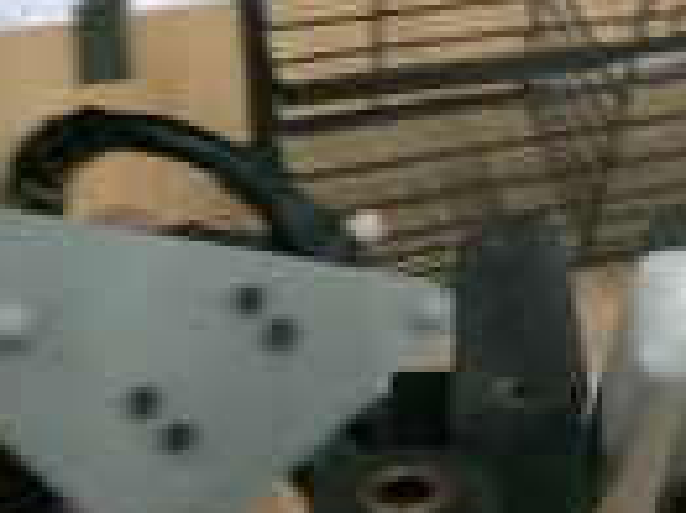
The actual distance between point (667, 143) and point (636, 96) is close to 26 millimetres.
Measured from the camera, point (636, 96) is 449 millimetres away.
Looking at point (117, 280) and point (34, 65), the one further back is point (34, 65).
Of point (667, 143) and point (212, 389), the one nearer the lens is point (212, 389).
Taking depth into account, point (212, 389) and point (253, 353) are 8 millimetres apart.
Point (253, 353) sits 172 millimetres from the camera.
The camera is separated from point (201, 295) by 168 millimetres.
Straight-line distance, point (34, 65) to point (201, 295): 334 millimetres.
